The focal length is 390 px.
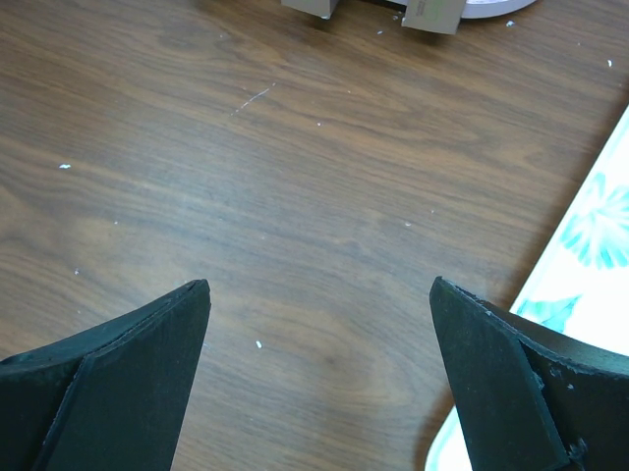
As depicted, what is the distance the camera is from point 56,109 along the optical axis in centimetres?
32.0

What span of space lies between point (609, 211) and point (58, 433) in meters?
0.34

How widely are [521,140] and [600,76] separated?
0.288 feet

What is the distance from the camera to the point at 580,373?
64 mm

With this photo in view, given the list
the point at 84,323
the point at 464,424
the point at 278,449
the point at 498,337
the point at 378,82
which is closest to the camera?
the point at 498,337

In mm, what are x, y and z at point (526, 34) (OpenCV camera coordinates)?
(169, -172, 317)

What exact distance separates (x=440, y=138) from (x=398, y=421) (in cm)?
21.1

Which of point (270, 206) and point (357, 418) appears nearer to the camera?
point (357, 418)

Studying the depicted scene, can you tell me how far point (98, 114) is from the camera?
317 millimetres

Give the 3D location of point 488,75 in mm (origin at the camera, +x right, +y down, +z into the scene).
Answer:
(135, -135, 311)

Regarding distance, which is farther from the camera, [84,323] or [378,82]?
[378,82]

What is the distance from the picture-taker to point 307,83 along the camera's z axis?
316 millimetres

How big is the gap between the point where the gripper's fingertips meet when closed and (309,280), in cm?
13.5

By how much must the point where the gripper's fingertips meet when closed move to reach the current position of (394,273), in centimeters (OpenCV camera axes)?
(5.4, 0.5, 13.3)

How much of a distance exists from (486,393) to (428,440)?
7.37 inches

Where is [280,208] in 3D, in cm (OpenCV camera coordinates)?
(-3.2, -2.5, 29.5)

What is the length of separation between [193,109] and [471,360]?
290mm

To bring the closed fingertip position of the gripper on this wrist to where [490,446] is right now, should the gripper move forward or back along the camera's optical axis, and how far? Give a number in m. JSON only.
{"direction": "back", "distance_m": 0.051}

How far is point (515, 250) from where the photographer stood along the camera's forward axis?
0.28 m

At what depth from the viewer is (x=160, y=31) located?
331mm

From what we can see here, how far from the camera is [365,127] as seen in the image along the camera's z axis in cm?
30.6

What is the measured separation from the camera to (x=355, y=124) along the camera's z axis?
30.7cm

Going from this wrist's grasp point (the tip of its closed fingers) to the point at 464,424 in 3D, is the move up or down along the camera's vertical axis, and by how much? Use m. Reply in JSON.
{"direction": "down", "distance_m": 0.038}

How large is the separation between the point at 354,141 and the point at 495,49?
0.14 metres

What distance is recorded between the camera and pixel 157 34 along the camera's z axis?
330 mm

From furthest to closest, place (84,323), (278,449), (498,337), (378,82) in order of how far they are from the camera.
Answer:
(378,82) > (84,323) > (278,449) > (498,337)

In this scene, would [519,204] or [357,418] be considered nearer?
[357,418]
